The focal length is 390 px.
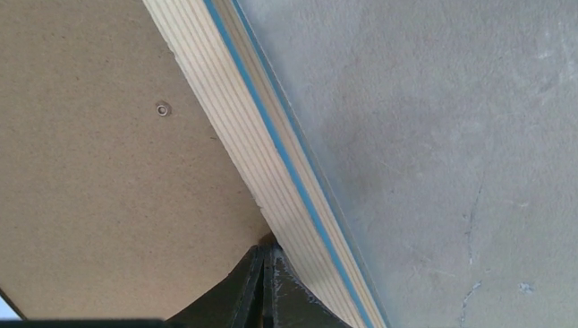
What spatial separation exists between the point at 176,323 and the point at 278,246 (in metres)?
0.07

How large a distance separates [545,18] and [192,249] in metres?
0.14

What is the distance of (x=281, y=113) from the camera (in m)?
0.13

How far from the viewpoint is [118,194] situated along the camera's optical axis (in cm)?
14.3

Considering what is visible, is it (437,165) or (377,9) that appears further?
(437,165)

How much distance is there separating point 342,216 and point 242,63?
2.65 inches

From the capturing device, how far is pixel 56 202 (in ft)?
0.48

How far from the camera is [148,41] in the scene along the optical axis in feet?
0.39

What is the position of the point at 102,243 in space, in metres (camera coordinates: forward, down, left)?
(0.152, 0.032, 0.075)

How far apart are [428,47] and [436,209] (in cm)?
5.9

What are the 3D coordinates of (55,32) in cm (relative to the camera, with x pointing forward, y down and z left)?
(12.0, -4.0, 7.2)

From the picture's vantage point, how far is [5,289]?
0.539ft

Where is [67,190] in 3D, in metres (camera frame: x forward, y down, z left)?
(0.143, 0.010, 0.083)

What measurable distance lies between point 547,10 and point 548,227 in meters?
0.08

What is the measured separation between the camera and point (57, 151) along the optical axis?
0.446ft

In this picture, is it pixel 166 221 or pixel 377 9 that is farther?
pixel 166 221

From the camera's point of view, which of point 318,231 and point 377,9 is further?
point 318,231

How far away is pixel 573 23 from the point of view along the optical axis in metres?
0.12

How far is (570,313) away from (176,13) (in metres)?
0.20

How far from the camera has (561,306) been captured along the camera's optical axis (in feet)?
0.54

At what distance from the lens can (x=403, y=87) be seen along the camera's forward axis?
126 millimetres
